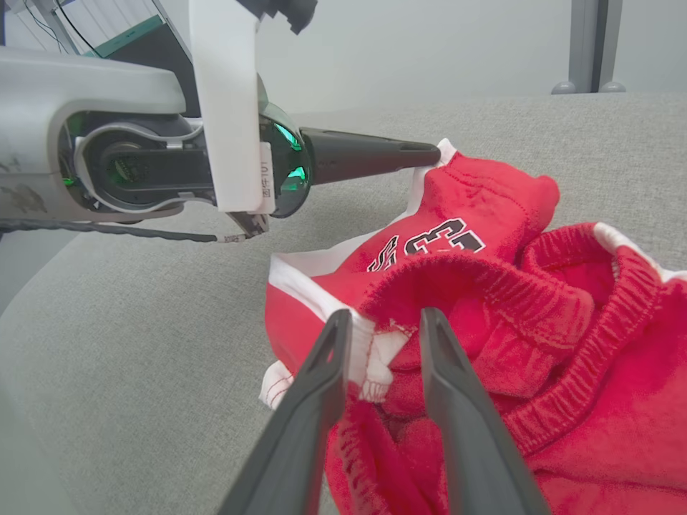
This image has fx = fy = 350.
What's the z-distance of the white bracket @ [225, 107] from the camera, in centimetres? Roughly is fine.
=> 14 cm.
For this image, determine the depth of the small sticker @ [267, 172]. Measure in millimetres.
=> 166 mm.
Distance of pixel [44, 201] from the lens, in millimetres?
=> 159 mm.
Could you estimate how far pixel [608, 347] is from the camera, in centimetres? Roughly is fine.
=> 11 cm.
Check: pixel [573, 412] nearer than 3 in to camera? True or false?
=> False.
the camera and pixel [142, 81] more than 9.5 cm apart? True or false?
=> True.
